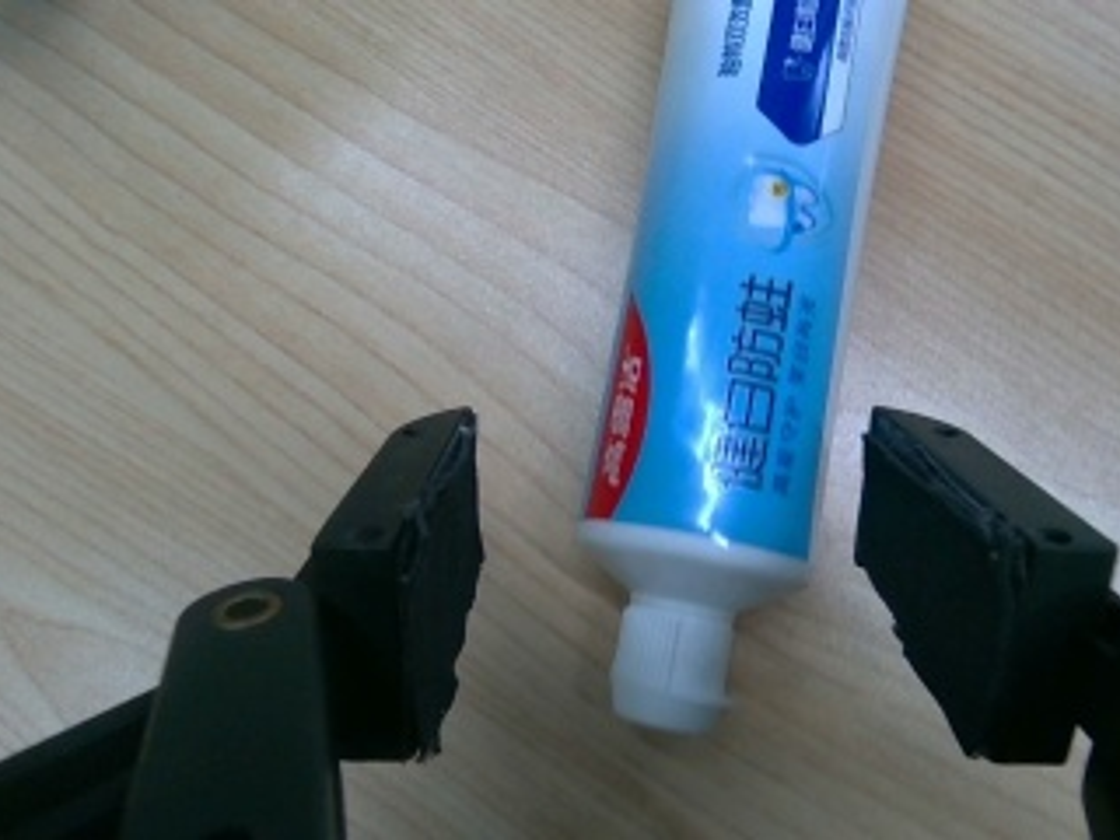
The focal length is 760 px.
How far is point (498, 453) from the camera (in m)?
0.149
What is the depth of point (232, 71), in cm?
17.1
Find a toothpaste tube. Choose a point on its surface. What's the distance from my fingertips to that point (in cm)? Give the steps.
Where the fingertips would meet: pixel (664, 463), depth ≈ 11.2 cm
Toothpaste tube: pixel (740, 334), depth ≈ 11.3 cm
Forward = object depth − fingertip depth = 11.3 − 11.2 = 0.1 cm
Right of the fingertips ≈ 1.1 cm
Down from the fingertips ≈ -1.9 cm
Total distance = √(forward² + right² + down²) = √(0.1² + 1.1² + (-1.9)²) = 2.2 cm
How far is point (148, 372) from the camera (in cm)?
15.9
